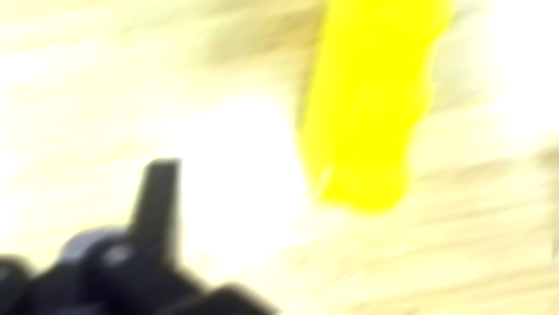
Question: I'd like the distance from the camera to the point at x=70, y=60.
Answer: 33.6 cm

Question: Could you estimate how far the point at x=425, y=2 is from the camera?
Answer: 27.9 cm

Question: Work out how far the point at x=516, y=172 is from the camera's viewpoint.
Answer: 36.8 cm

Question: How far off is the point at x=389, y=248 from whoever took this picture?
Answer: 37.4 cm

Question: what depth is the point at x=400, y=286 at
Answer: 38.0 cm

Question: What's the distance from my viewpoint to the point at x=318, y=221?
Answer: 36.5 cm

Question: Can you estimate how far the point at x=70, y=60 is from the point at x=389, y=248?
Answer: 18.8 cm

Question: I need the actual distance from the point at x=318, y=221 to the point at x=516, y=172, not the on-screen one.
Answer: 10.4 cm

